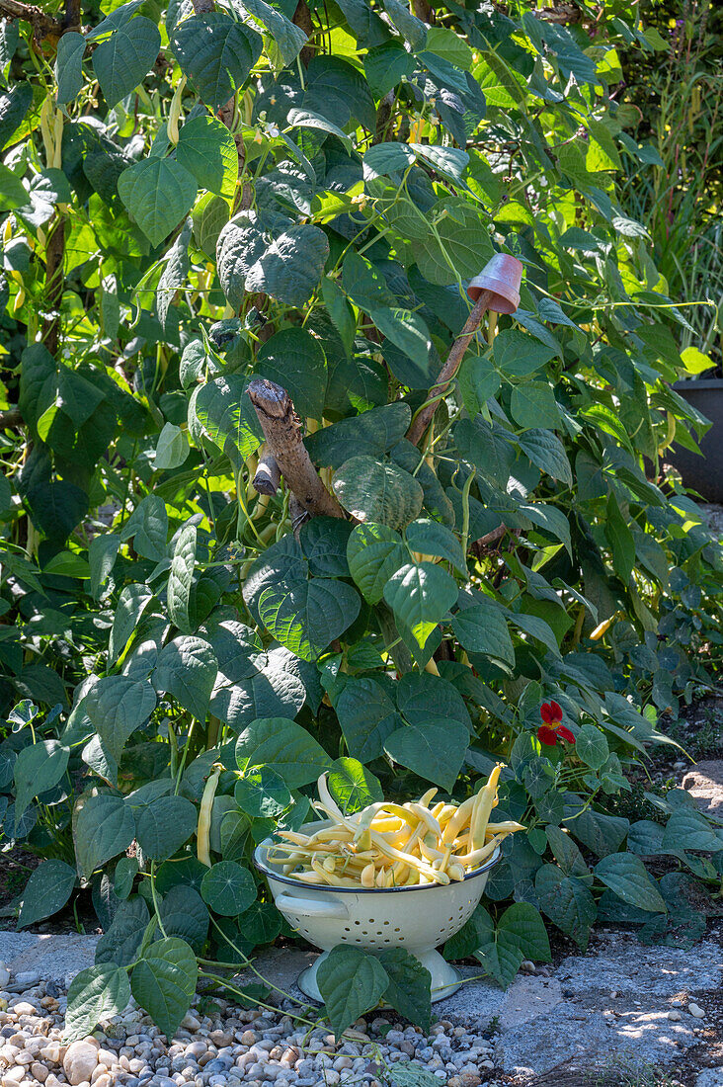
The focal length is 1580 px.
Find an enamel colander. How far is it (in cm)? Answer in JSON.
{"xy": [377, 915], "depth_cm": 170.3}
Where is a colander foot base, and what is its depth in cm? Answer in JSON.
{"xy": [427, 958], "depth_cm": 180.5}
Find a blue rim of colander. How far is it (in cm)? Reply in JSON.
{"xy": [364, 890], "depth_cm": 168.4}
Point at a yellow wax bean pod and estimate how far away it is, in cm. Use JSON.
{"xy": [206, 816], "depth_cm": 182.8}
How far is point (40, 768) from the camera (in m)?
1.912
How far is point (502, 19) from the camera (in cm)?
214.1
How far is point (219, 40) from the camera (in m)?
1.686
